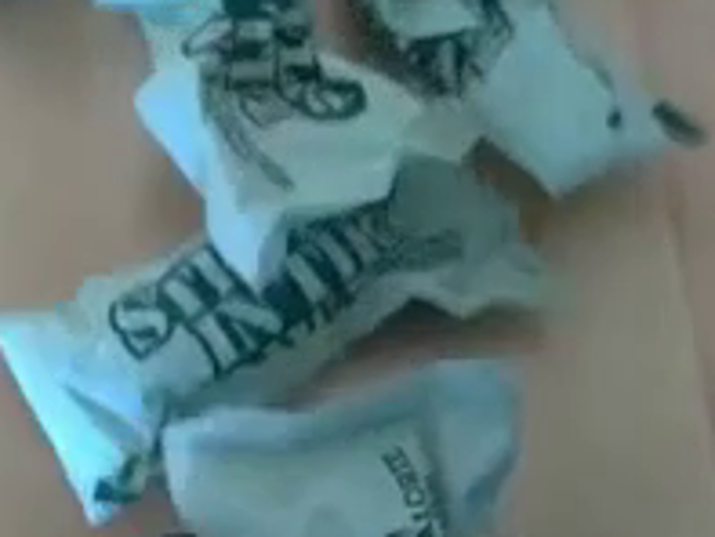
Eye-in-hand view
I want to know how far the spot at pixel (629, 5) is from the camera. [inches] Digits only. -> 5.5
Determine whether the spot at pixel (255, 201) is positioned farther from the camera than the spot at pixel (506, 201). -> no
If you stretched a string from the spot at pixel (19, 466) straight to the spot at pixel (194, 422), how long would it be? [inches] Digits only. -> 0.8
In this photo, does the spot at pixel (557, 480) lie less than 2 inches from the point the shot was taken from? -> no
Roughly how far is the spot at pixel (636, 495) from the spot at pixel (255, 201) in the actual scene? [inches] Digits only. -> 1.9
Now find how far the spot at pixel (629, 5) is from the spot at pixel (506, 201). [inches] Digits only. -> 1.2
